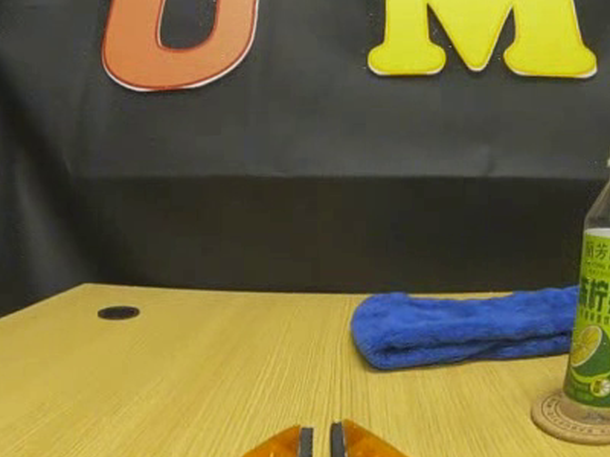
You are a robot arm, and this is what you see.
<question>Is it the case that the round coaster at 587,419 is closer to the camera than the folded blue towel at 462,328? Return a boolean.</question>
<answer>true</answer>
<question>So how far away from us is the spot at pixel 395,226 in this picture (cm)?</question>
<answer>64.4</answer>
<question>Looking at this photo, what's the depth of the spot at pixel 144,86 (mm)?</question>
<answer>716</answer>
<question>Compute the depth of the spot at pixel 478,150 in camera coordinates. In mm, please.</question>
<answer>617</answer>
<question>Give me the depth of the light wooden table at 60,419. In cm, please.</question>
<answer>29.1</answer>
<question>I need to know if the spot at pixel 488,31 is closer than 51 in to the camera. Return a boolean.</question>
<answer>true</answer>
